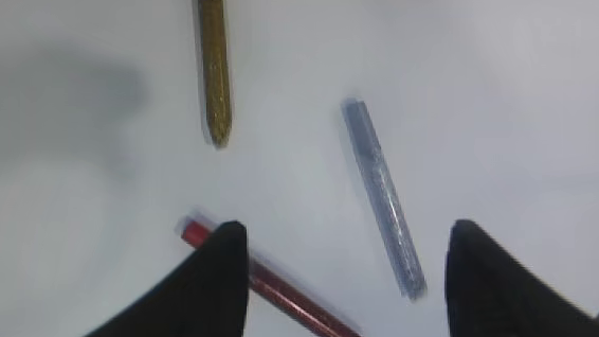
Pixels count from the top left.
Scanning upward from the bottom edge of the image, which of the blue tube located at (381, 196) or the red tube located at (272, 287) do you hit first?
the red tube

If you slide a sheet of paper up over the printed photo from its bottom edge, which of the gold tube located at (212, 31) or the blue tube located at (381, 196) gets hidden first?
the blue tube

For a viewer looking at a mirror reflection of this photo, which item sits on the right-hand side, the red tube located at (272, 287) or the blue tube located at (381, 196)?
the red tube

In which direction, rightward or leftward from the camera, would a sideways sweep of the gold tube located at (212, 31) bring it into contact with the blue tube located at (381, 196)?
rightward

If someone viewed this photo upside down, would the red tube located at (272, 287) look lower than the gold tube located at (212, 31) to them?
no

